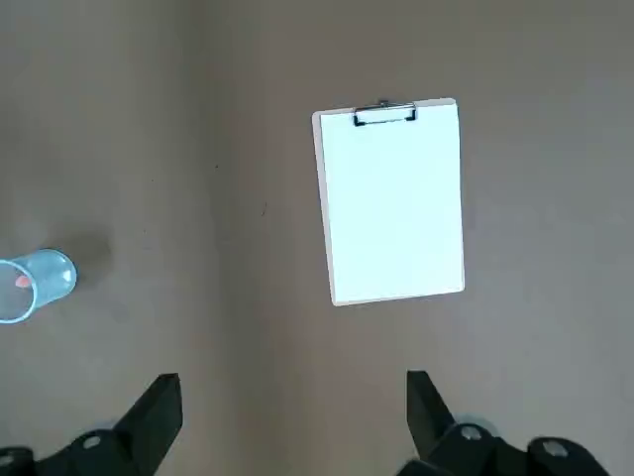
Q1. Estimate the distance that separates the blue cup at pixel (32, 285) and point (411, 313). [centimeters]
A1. 55.9

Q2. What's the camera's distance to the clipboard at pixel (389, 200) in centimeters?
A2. 60.6

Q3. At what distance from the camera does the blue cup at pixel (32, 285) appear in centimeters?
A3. 51.4

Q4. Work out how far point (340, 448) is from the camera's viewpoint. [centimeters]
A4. 66.9

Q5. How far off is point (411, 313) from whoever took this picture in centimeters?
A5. 63.7

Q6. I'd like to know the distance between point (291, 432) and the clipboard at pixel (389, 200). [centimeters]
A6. 43.0

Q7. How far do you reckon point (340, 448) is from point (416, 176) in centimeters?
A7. 48.5

